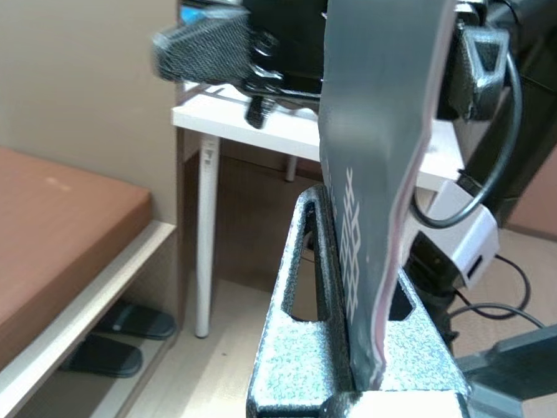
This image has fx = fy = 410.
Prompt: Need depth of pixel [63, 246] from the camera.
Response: It's 0.748 meters away.

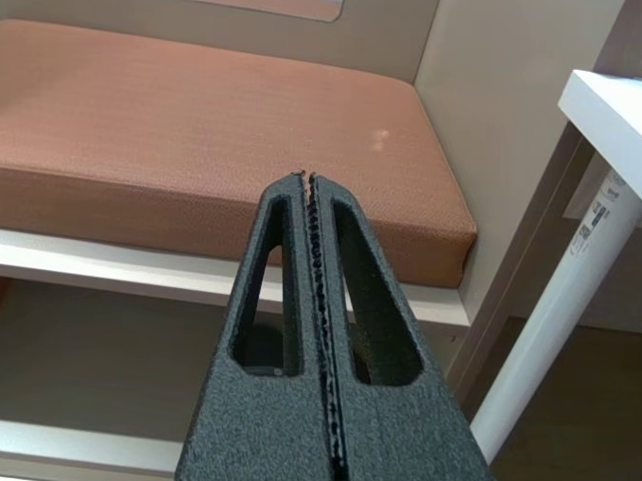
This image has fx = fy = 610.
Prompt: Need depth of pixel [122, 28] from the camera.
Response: It's 0.963 meters away.

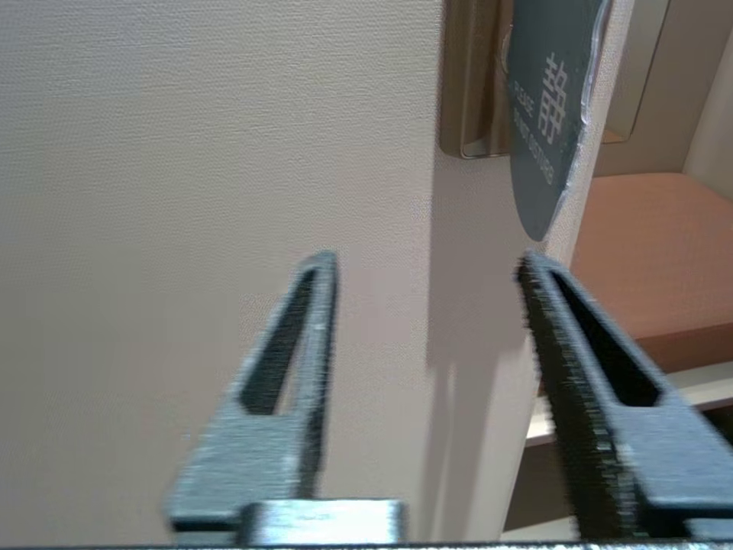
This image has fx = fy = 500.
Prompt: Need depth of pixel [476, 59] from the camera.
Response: It's 0.229 meters away.

